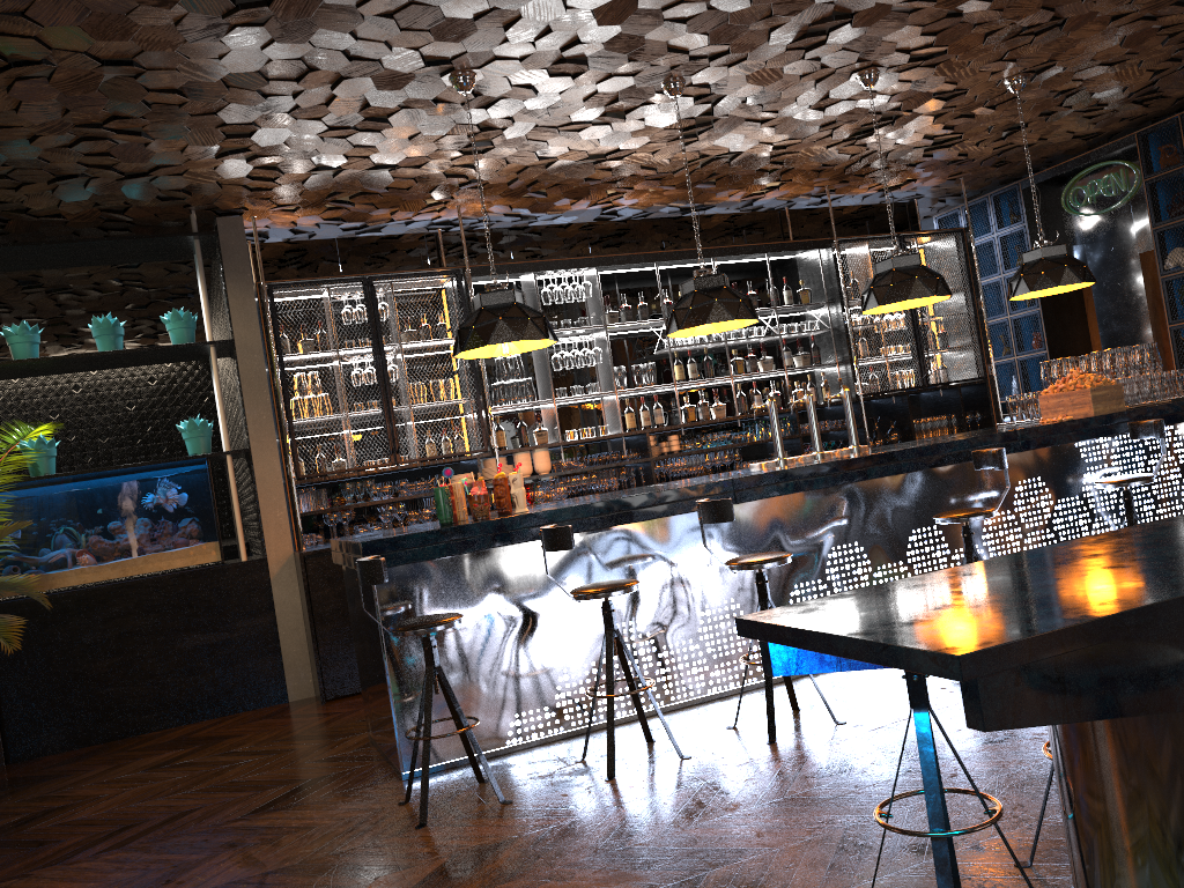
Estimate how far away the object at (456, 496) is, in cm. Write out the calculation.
Endpoints: (450, 468), (455, 524)
True size ≈ 30.0 cm
Size in the image = √((455 - 450)² + (524 - 468)²) = 56 px
Focal length ≈ 1030 px
Distance from the camera = focal length · true size / size in the image = 1030 · 30.0 / 56 = 551.8 cm
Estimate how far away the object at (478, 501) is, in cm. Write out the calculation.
Endpoints: (476, 480), (482, 520)
True size ≈ 21.0 cm
Size in the image = √((482 - 476)² + (520 - 480)²) = 40 px
Distance from the camera = focal length · true size / size in the image = 1030 · 21.0 / 40 = 540.8 cm
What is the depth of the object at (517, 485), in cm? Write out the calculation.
Endpoints: (518, 462), (525, 513)
True size ≈ 26.8 cm
Size in the image = √((525 - 518)² + (513 - 462)²) = 51 px
Distance from the camera = focal length · true size / size in the image = 1030 · 26.8 / 51 = 541.3 cm
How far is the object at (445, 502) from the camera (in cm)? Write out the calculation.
Endpoints: (442, 477), (445, 525)
True size ≈ 25.3 cm
Size in the image = √((445 - 442)² + (525 - 477)²) = 48 px
Distance from the camera = focal length · true size / size in the image = 1030 · 25.3 / 48 = 542.9 cm
